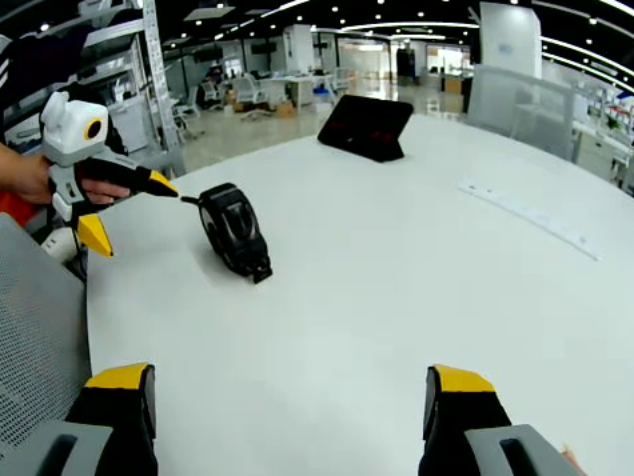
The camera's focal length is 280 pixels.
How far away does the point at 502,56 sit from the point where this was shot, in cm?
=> 342.0 cm
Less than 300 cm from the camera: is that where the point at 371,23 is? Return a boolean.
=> false
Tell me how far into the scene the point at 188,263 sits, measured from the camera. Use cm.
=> 31.7 cm
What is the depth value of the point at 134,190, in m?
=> 0.305 m
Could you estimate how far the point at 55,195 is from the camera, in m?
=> 0.187 m
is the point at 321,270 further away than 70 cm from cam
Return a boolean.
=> false
